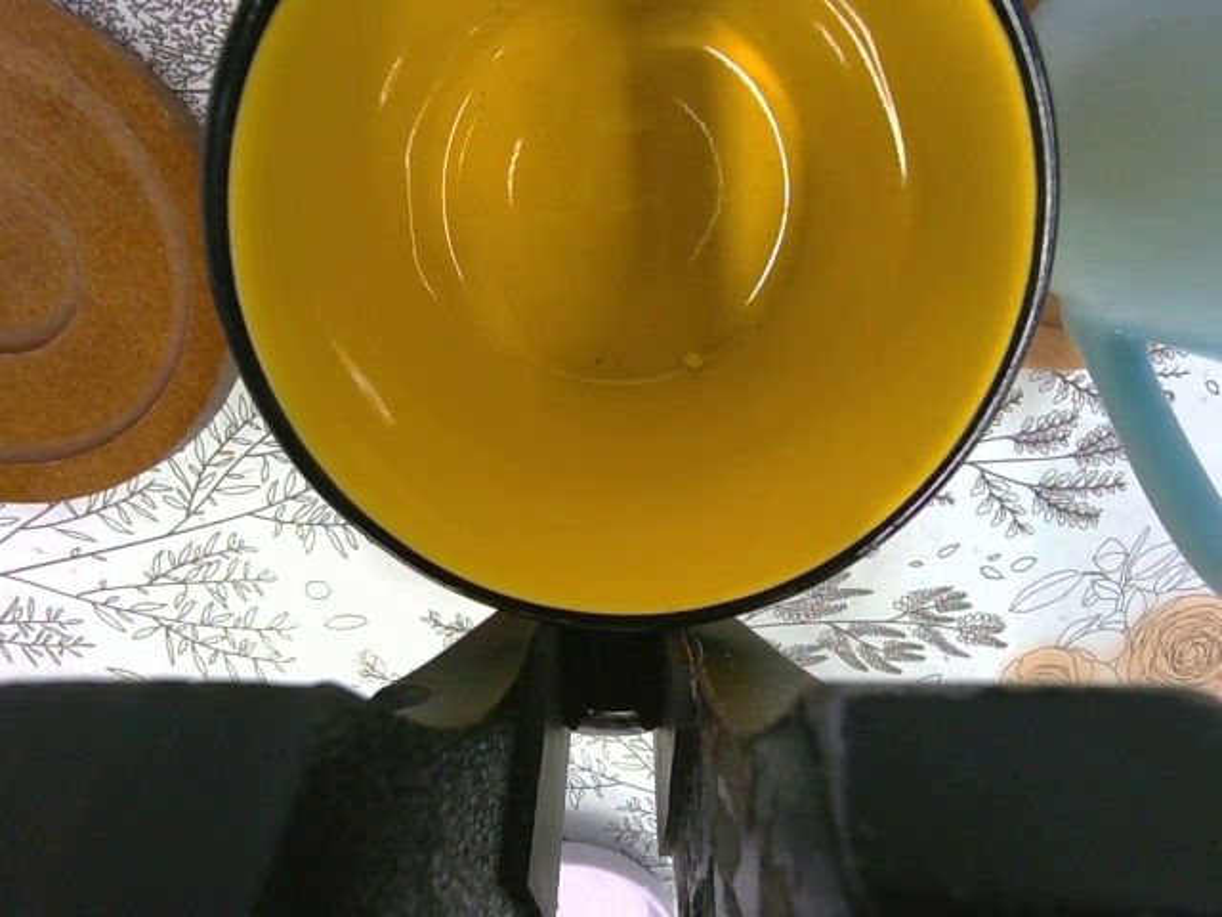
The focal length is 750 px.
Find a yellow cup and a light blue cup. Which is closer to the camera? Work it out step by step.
Yellow cup: at (631, 287), depth ≈ 14.6 cm
Light blue cup: at (1146, 172), depth ≈ 10.1 cm
Depths: 10.1 < 14.6
Closer to the camera: light blue cup
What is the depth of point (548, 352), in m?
0.144
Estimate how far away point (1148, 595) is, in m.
0.201
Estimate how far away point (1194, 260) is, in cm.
10.0
